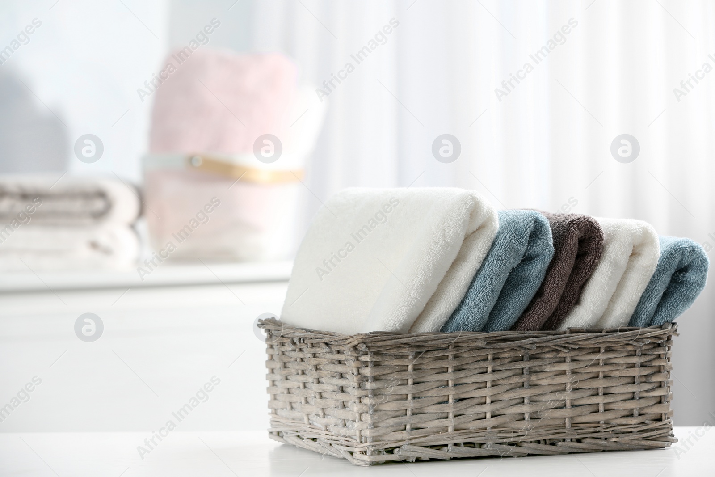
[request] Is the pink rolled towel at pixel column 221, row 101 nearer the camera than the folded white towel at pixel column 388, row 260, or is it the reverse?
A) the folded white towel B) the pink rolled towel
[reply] A) the folded white towel
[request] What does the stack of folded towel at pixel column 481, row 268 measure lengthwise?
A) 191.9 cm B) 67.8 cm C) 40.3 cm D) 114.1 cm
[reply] C) 40.3 cm
